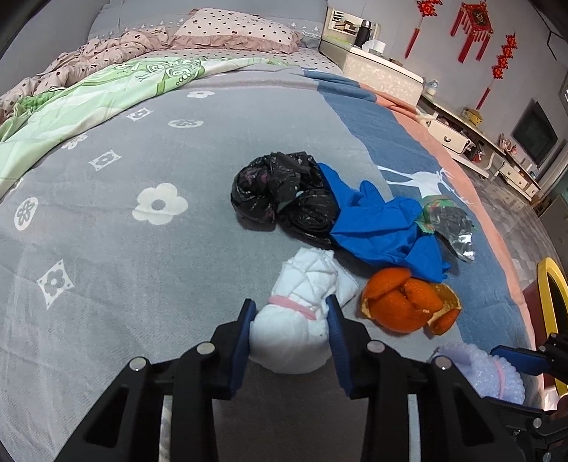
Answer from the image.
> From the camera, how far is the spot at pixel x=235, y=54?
90.9 cm.
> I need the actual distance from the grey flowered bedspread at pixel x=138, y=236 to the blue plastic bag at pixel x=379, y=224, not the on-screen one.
I'd say 16.9 cm.
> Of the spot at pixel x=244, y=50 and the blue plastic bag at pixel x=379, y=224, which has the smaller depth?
The blue plastic bag at pixel x=379, y=224 is nearer the lens.
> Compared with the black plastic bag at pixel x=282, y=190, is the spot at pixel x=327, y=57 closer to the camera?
no
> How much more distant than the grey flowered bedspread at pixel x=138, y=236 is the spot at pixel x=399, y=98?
Just about 81.3 cm.
